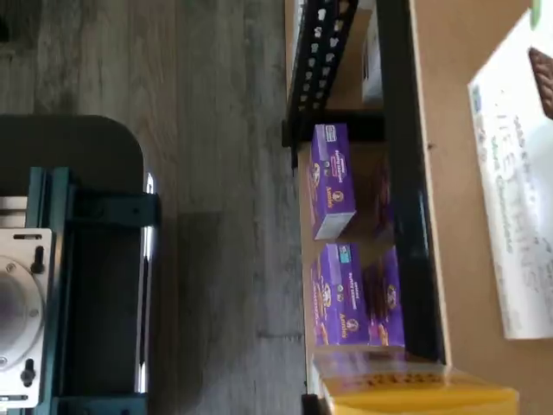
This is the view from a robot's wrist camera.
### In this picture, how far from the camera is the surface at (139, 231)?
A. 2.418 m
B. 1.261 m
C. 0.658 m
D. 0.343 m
C

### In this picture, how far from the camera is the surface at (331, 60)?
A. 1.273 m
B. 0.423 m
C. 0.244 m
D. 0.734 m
D

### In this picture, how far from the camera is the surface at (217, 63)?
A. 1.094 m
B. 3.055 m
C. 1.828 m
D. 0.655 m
A

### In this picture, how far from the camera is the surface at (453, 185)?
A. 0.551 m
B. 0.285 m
B

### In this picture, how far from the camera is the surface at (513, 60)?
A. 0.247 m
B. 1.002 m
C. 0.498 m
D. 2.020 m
A

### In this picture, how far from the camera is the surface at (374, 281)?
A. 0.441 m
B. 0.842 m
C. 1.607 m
B

